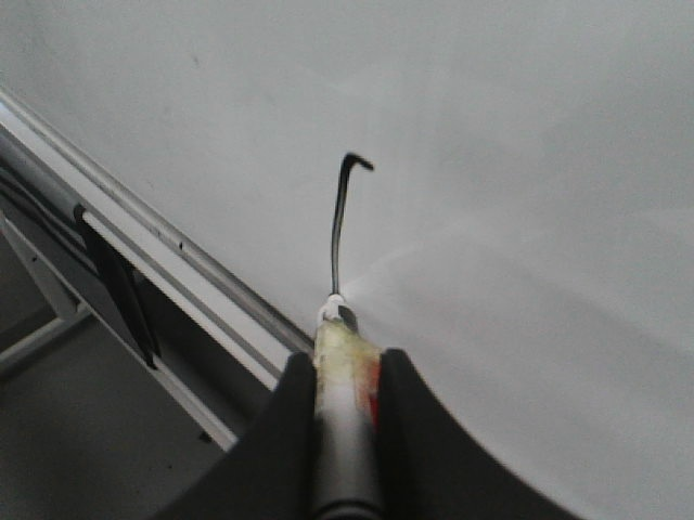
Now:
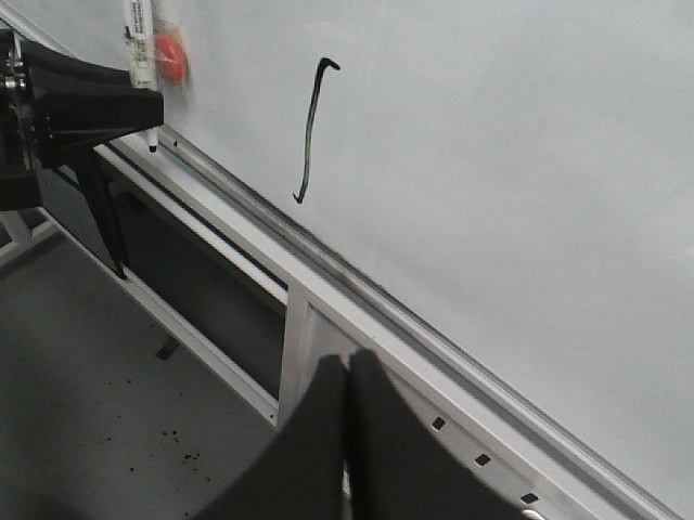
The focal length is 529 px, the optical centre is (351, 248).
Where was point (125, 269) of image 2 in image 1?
[154, 357]
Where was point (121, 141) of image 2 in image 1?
[128, 237]
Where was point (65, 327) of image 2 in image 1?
[106, 406]
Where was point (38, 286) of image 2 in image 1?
[81, 362]
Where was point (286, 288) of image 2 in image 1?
hidden
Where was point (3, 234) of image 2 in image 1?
[48, 310]
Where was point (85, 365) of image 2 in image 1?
[124, 449]
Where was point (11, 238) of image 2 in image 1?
[56, 315]
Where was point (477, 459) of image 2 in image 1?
out of view
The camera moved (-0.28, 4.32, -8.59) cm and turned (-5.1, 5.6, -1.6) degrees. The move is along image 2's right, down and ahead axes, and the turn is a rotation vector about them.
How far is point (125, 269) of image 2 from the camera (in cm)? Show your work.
In image 1: (154, 357)
Lens distortion: small
Without the rotation = (154, 357) rotated by (5.1, -5.6, 1.6) degrees = (94, 306)
Parallax in y = 306 - 269 = 37 px
Pixels from centre = 306 - 248 = 58 px
Depth = (focal length * move down - pixels from centre * move ahead) / parallax = (529 * 4.32 - 58 * (-8.59)) / 37 = (2285.28 - (-498.22)) / 37 = 2783.5 / 37 = 75.2 cm
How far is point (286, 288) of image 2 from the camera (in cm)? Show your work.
In image 1: hidden, so can't triangulate
Estimated depth ~ 41.8 cm
